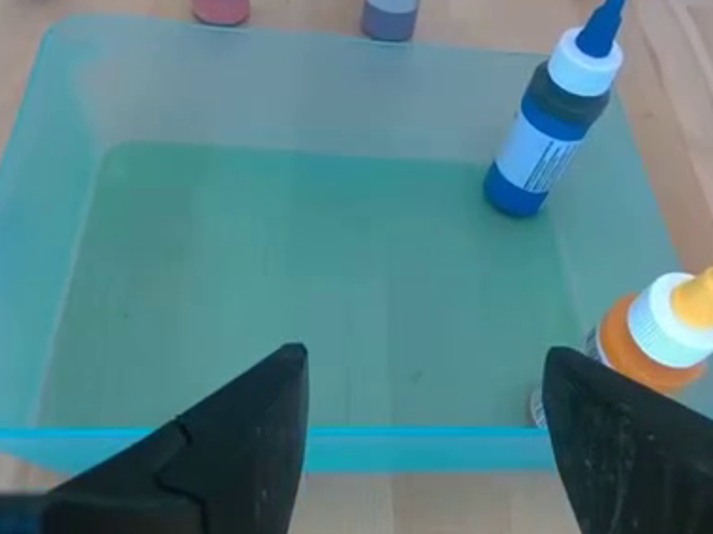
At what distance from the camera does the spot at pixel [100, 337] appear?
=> 258 mm
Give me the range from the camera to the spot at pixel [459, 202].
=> 325 mm
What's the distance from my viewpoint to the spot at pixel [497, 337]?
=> 283 mm
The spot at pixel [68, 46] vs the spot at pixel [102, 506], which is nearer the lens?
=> the spot at pixel [102, 506]
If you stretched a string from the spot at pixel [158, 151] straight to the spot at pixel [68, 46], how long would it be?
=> 68 mm
